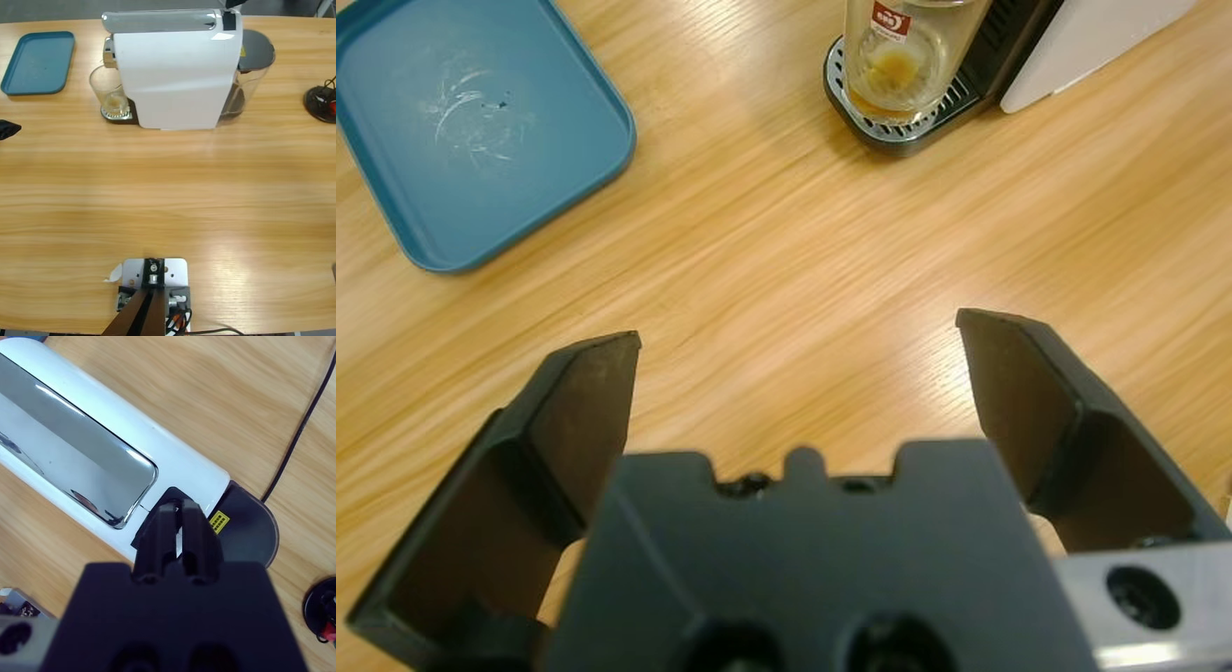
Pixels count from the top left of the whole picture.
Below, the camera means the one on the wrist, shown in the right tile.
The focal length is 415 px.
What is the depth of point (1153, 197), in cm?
27.1
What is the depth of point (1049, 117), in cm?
27.8
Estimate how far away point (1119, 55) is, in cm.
28.1
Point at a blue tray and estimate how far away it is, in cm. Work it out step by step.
Pixel: (462, 120)
Edges: (358, 169), (579, 36)
Apparent size = √((579 - 358)² + (169 - 36)²) = 258 px
Actual size ≈ 17.4 cm
Distance from the camera = focal length · actual size / apparent size = 415 · 17.4 / 258 = 28.0 cm
